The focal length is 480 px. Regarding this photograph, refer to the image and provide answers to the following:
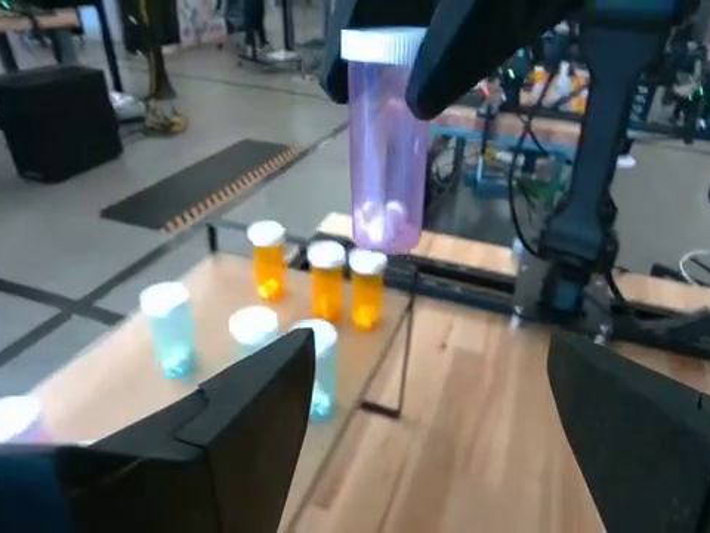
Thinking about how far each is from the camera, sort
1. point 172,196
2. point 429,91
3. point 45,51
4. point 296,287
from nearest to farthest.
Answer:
point 429,91
point 296,287
point 172,196
point 45,51

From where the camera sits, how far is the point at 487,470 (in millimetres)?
435

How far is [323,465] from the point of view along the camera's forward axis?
11.14 inches

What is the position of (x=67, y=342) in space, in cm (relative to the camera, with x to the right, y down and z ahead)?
(-104.4, 27.9, 183.3)

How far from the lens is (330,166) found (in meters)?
3.348

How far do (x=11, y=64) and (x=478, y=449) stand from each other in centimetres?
421.3

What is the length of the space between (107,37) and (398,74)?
4.777 meters

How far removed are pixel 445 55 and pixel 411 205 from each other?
0.042 metres

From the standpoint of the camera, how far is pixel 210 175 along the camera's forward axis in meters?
3.194

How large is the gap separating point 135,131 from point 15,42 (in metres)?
0.895

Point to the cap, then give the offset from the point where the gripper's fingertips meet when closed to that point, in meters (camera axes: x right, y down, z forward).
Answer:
(379, 46), offset (-0.014, -0.073, 0.008)

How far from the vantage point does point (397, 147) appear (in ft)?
0.427

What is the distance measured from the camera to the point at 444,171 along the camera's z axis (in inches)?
101.30

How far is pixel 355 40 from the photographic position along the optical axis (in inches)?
4.64

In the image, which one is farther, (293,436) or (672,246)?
(672,246)

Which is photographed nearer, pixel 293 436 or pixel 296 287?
pixel 293 436

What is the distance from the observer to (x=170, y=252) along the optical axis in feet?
7.835

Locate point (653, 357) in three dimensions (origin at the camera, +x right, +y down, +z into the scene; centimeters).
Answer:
(36.9, 11.3, 55.9)

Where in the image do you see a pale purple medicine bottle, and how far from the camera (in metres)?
[383, 165], 0.132 metres
